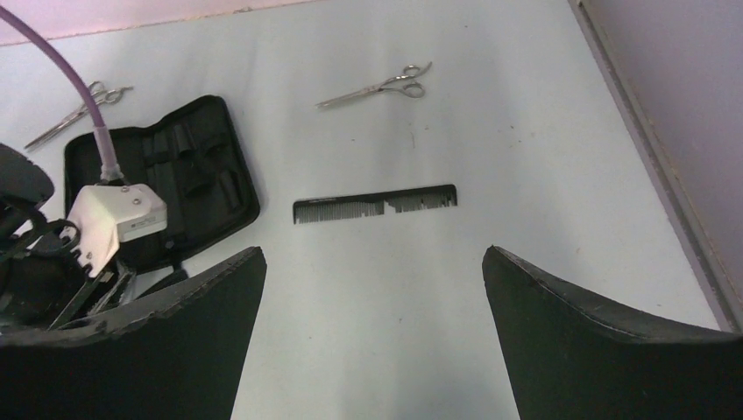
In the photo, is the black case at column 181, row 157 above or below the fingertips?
above
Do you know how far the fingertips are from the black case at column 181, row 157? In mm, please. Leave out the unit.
419
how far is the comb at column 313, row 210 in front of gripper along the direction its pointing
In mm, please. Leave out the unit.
189
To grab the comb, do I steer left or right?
left
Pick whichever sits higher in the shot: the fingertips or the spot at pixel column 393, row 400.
the fingertips
